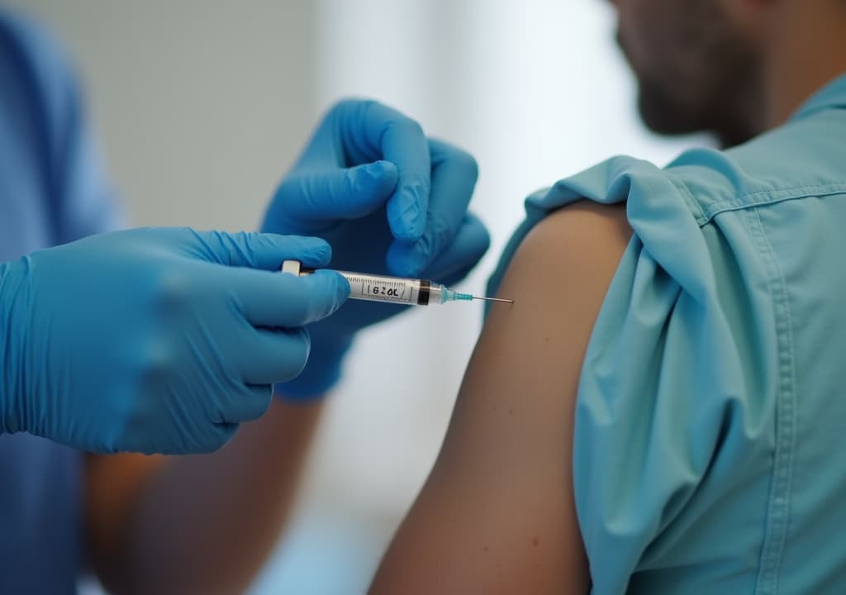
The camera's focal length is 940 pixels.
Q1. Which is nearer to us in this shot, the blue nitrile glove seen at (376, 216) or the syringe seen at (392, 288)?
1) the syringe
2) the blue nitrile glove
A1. 1) the syringe

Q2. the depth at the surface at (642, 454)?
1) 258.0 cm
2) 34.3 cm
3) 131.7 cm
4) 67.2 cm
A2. 2) 34.3 cm

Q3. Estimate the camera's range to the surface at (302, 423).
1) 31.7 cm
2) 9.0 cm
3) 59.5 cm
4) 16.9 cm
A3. 3) 59.5 cm

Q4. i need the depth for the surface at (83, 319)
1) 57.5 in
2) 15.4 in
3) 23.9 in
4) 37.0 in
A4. 2) 15.4 in

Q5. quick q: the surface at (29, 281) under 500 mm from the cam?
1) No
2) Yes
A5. 2) Yes

